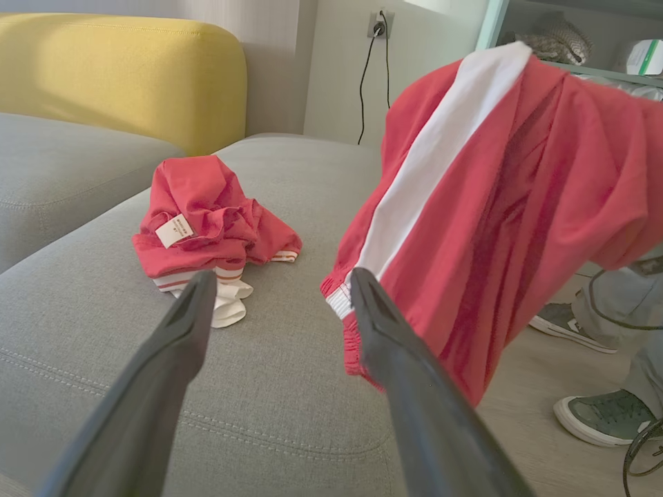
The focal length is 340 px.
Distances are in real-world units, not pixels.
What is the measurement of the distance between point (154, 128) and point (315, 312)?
0.916 metres

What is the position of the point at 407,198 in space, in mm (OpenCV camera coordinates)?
(37, -25, 172)

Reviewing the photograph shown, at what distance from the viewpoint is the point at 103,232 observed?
447 millimetres

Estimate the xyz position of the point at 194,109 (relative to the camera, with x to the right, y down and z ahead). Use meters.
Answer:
(-0.406, -0.414, 0.950)

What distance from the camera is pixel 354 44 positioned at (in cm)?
126.9

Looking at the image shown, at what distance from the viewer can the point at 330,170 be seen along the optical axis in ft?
2.642

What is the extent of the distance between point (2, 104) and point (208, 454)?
149.0 cm

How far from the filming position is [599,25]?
1110 mm

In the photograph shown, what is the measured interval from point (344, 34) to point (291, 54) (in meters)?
0.289

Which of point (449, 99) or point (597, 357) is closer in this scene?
point (449, 99)

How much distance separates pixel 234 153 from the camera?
0.849 m

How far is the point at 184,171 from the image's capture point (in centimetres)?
36.9

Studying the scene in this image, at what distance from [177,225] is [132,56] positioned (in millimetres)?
906

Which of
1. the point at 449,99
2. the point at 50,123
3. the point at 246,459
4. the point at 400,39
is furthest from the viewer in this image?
the point at 400,39

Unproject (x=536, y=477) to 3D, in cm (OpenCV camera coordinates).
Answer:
(36.3, 40.8, 63.6)

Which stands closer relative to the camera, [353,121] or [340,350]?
[340,350]

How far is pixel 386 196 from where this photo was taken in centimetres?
17.5

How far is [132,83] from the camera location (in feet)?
3.081

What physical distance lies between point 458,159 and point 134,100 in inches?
43.92

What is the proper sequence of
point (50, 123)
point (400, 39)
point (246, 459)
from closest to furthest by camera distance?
point (246, 459) → point (50, 123) → point (400, 39)

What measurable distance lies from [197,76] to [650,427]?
1297 millimetres

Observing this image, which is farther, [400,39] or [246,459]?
[400,39]

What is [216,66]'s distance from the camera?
3.119ft
